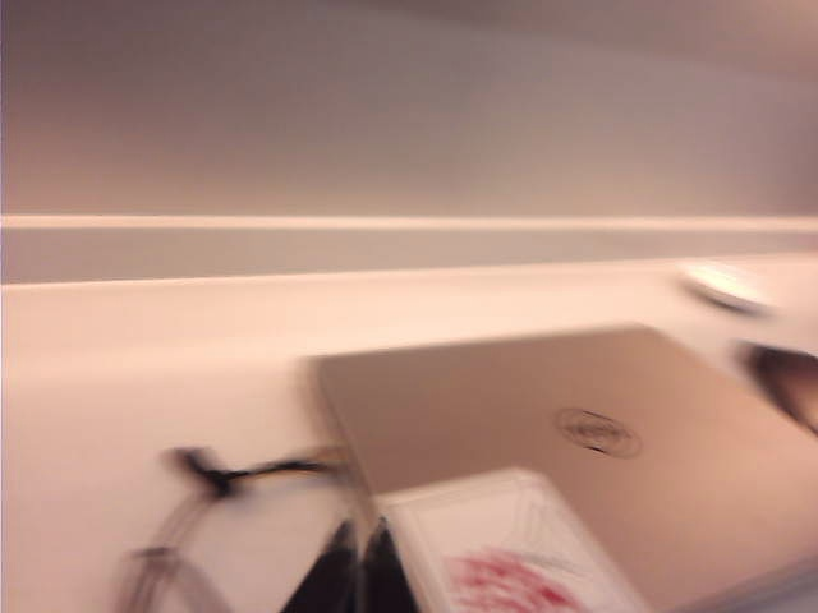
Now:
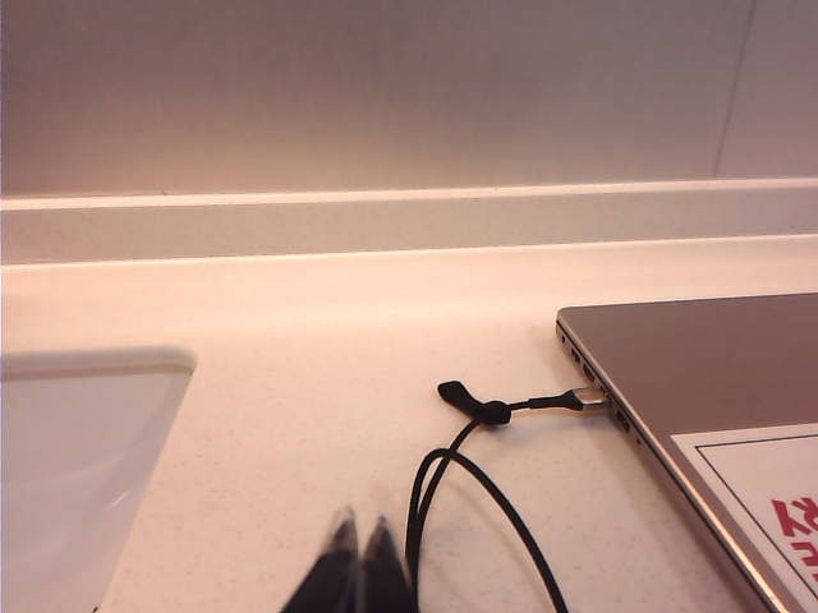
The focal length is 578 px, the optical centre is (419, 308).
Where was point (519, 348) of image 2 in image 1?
[279, 398]
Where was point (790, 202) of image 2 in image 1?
[538, 241]
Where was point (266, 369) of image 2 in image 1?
out of view
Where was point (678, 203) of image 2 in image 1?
[446, 240]
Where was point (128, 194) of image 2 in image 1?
out of view
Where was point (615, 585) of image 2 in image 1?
out of view
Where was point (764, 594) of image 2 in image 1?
out of view
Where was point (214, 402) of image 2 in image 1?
out of view
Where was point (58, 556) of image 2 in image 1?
out of view
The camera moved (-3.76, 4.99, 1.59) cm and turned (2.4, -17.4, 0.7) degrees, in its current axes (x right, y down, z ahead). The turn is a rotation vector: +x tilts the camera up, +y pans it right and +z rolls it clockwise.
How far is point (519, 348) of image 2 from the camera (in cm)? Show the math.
Same point in image 1: (279, 398)
Lens distortion: small
Corrected for the turn = (279, 398) rotated by (-2.4, 17.4, -0.7) degrees = (458, 421)
Parallax in y = 421 - 348 = 73 px
Pixels from centre = 421 - 308 = 113 px
Depth = (focal length * move down - pixels from centre * move ahead) / parallax = (578 * 4.99 - 113 * 1.59) / 73 = (2884.22 - 179.67) / 73 = 2704.55 / 73 = 37.0 cm
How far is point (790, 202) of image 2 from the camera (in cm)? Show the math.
Same point in image 1: (538, 241)
Lens distortion: small
Corrected for the turn = (538, 241) rotated by (-2.4, 17.4, -0.7) degrees = (738, 256)
Parallax in y = 256 - 202 = 54 px
Pixels from centre = 256 - 308 = -52 px
Depth = (focal length * move down - pixels from centre * move ahead) / parallax = (578 * 4.99 - (-52) * 1.59) / 54 = (2884.22 - (-82.68)) / 54 = 2966.9 / 54 = 54.9 cm
